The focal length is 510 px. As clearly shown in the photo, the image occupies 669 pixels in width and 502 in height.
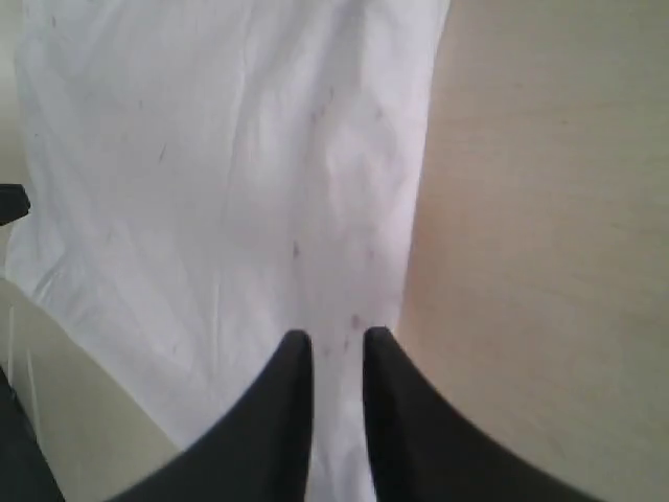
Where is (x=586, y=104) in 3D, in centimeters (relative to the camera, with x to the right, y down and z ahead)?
(6.8, -3.4, 14.0)

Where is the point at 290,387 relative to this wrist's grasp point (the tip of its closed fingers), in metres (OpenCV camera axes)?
(-0.007, -0.004, -0.030)

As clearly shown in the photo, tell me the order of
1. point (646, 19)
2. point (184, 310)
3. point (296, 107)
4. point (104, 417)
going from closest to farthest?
point (646, 19), point (296, 107), point (184, 310), point (104, 417)

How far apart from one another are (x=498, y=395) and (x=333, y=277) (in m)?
0.08

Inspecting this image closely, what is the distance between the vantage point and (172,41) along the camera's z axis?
31.3 centimetres

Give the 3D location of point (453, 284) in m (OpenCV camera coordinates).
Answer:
(0.039, 0.018, 0.168)

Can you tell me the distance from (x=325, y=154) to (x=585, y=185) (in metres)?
0.10

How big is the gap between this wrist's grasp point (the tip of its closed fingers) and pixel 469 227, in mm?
70

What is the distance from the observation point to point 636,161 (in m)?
0.13

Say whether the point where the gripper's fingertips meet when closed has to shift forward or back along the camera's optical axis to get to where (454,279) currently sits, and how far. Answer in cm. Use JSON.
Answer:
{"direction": "forward", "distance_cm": 4.8}

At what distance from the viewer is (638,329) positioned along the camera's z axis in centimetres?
13.0

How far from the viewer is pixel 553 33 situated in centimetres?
14.7

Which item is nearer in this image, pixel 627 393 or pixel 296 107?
pixel 627 393

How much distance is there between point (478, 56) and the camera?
0.540 ft

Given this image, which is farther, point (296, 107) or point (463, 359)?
point (296, 107)

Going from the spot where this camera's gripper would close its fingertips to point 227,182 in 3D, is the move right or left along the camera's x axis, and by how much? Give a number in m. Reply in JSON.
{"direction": "left", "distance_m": 0.055}

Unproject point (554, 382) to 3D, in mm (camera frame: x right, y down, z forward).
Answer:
(61, 43, 144)

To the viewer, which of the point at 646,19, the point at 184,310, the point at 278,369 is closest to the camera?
the point at 278,369

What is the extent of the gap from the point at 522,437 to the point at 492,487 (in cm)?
10.2

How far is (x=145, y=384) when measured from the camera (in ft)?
1.10

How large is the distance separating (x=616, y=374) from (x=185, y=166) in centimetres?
24.2

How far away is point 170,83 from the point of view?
0.31 metres

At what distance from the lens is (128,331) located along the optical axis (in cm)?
35.5

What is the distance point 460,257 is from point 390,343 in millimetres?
69

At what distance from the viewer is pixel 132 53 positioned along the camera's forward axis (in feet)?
1.15

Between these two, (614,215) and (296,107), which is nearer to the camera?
(614,215)

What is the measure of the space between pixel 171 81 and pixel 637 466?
29.4 cm
